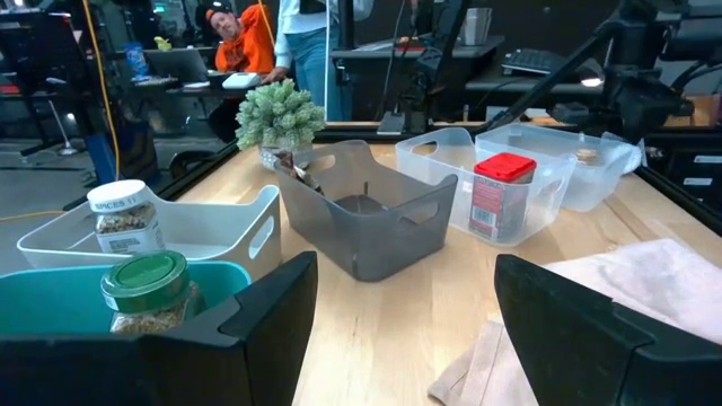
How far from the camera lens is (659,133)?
68.8 cm

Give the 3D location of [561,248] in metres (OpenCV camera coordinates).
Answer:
(0.221, 0.047, 0.409)

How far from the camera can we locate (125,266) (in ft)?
0.69

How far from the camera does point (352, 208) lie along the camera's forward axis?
0.51 meters

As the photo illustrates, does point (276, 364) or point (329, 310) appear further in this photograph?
point (329, 310)

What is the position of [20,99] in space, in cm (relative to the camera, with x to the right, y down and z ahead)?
(-209.2, -65.3, 220.4)

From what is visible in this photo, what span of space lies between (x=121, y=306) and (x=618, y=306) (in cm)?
22.3

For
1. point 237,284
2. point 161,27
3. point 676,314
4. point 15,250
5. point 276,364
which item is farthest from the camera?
point 161,27

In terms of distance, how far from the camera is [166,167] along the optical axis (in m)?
3.05

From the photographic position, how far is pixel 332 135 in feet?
2.56

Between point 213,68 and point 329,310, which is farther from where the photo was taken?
point 213,68

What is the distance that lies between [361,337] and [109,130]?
276.6 centimetres

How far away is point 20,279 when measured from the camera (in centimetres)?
26.4

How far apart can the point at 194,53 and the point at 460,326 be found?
2356mm

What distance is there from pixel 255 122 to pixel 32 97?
244.1 cm

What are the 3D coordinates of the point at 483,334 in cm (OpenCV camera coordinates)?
(8.7, 9.3, 26.7)

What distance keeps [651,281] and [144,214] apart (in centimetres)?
45.2

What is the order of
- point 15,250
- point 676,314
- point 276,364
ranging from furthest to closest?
point 15,250 > point 676,314 > point 276,364

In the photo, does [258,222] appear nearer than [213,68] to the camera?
Yes

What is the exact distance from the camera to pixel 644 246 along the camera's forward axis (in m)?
0.35

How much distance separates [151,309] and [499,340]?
0.749 ft

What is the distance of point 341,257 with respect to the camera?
0.38 metres

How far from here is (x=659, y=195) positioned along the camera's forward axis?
0.51 metres
